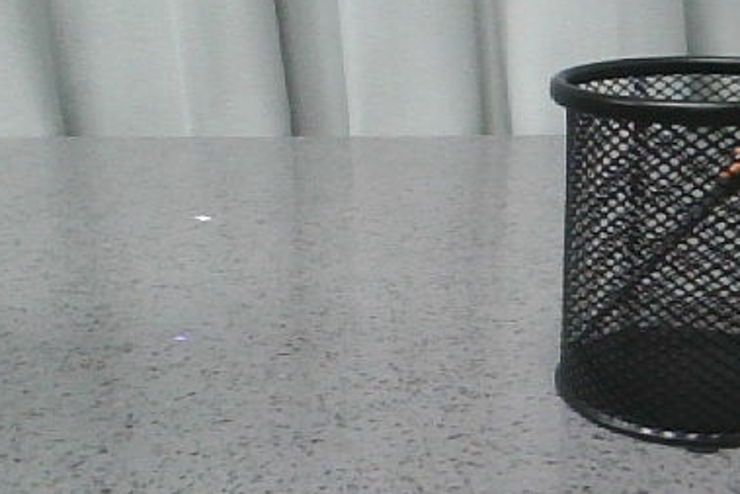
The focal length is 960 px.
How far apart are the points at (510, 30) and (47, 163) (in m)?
0.339
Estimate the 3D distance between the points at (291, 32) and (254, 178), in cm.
11.2
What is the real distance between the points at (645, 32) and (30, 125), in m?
0.427
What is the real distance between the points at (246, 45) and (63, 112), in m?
0.154
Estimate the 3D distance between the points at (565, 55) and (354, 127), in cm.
15.5
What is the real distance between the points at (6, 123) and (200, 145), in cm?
13.4
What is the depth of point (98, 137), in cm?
71.1
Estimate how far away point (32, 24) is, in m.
0.650
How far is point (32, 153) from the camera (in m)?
0.673
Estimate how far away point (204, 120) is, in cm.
66.8
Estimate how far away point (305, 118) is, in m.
0.713
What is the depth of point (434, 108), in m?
0.667
